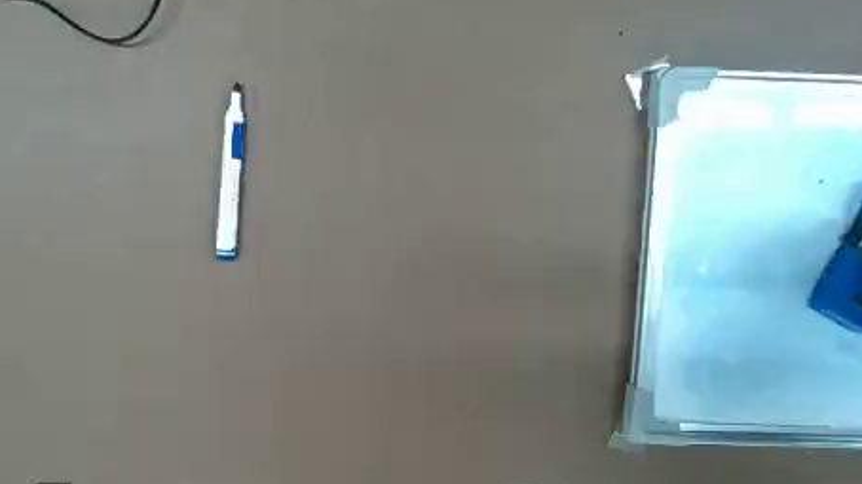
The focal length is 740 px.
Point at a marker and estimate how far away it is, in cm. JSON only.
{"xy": [236, 116], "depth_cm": 56.8}
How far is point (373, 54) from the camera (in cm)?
56.8
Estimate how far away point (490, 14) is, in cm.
56.3
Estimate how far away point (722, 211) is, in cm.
57.4
